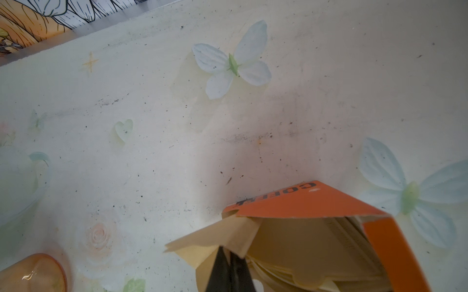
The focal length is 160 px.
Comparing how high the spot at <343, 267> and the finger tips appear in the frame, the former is lower.
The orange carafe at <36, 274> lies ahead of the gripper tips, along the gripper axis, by 0.102 metres.
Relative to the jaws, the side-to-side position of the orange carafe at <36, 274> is 0.323 metres left.
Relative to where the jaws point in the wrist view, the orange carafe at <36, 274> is 0.204 metres down.
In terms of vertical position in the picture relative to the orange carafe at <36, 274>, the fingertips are further up.
